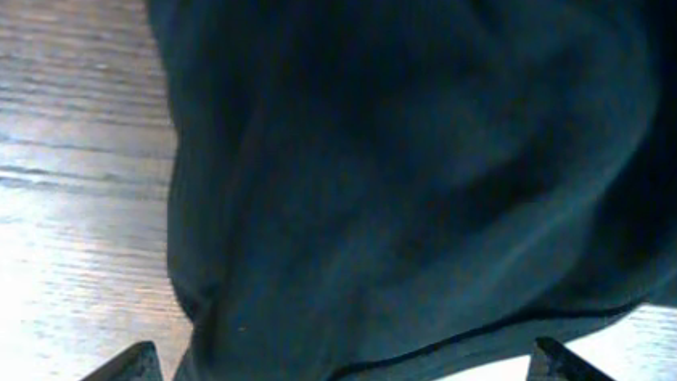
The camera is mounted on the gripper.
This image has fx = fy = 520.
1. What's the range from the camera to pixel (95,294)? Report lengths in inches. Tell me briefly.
Relative to the camera, pixel (95,294) sits at a depth of 5.8 in.
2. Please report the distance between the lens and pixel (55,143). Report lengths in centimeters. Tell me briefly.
Seen from the camera, pixel (55,143) lies at a depth of 12.6 cm.
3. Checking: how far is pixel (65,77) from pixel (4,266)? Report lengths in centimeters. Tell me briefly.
A straight line from pixel (65,77) to pixel (4,266) would be 5.8 cm long.
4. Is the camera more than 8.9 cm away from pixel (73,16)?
Yes
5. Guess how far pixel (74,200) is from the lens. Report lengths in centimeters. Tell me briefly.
Pixel (74,200) is at a depth of 13.3 cm.
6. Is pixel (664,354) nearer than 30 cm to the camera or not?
Yes
